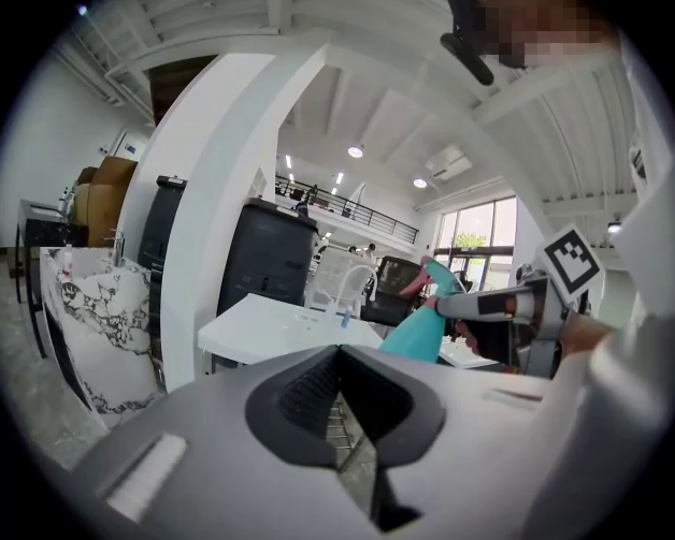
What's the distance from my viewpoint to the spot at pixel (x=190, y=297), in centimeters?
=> 57.3 cm.
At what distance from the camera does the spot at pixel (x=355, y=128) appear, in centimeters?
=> It's 466.3 cm away.
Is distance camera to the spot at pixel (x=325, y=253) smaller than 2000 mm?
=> Yes.
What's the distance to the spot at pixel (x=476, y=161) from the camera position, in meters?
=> The spot at pixel (x=476, y=161) sits about 3.573 m away.
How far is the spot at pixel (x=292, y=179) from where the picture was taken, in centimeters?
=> Approximately 610.7 cm.
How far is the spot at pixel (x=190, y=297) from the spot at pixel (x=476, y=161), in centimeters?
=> Roughly 691.5 cm.
